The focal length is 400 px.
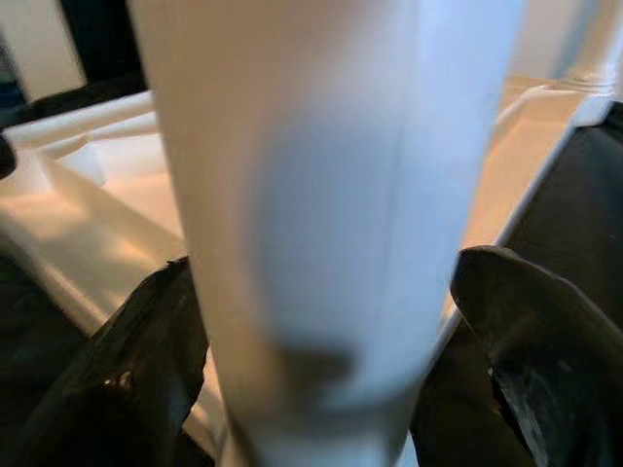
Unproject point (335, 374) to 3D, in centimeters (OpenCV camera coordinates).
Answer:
(0.4, 2.3, 6.3)

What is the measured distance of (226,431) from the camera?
93 millimetres

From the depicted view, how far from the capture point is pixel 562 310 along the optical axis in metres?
0.065

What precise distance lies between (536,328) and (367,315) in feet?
0.102

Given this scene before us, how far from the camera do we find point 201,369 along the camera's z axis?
3.01 inches

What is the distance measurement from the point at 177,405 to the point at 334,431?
0.028m

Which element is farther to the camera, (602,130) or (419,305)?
(602,130)

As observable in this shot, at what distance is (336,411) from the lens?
0.068 m

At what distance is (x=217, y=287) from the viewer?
0.223 feet

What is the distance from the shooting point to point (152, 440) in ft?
0.213

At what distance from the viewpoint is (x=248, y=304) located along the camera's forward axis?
0.063 m

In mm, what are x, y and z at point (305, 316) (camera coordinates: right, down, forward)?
(-1, 13, 59)

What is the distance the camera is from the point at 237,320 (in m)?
0.066

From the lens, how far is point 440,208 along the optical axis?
0.064 metres

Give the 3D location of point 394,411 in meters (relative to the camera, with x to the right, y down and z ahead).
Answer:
(0.017, 0.036, 0.077)

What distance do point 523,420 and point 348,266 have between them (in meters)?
0.047

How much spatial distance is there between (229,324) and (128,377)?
1.7 centimetres

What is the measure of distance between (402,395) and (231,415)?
0.117 feet

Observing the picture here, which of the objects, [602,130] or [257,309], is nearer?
[257,309]

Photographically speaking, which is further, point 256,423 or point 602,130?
point 602,130
